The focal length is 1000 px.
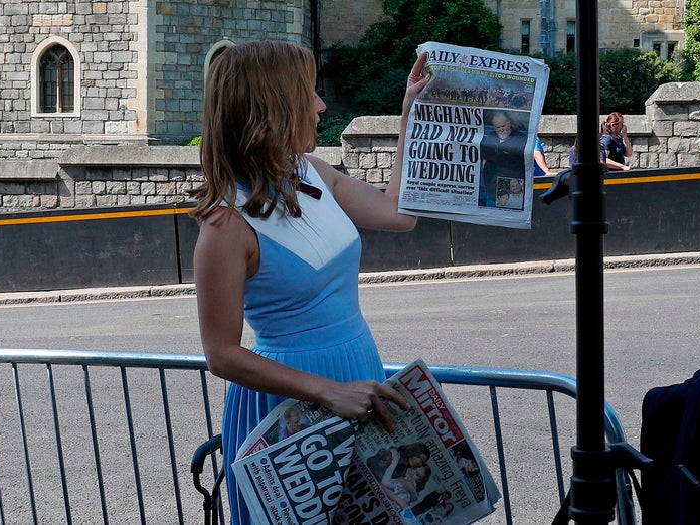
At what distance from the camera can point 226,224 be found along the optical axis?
6.96ft

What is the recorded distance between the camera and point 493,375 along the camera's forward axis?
110 inches

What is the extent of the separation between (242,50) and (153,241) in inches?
460

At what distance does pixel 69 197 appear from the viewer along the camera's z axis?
1611 centimetres

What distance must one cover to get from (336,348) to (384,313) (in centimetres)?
819

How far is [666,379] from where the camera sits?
675 centimetres

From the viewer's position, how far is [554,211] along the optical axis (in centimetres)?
1337

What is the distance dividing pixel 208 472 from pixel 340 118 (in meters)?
25.9

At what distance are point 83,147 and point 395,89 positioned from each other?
1532 cm

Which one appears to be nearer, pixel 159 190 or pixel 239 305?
pixel 239 305

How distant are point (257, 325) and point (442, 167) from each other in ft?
1.86

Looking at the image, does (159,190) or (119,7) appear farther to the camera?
(119,7)

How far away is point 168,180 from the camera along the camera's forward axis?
1645cm

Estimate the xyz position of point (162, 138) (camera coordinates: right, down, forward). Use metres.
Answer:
(-5.50, -3.64, 29.27)

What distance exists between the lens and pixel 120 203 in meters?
16.2

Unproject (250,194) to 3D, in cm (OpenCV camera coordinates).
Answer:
(-22, -15, 217)

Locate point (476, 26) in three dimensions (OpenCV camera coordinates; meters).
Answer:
(4.11, -7.68, 32.53)

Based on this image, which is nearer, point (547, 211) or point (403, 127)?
point (403, 127)

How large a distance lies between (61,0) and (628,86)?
17.6 metres

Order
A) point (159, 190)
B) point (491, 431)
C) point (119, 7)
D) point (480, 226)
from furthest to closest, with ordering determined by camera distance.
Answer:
1. point (119, 7)
2. point (159, 190)
3. point (480, 226)
4. point (491, 431)

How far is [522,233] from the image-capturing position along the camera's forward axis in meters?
13.3

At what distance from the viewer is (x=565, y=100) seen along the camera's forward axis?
29.9 metres

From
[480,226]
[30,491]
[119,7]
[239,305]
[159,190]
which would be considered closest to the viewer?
[239,305]
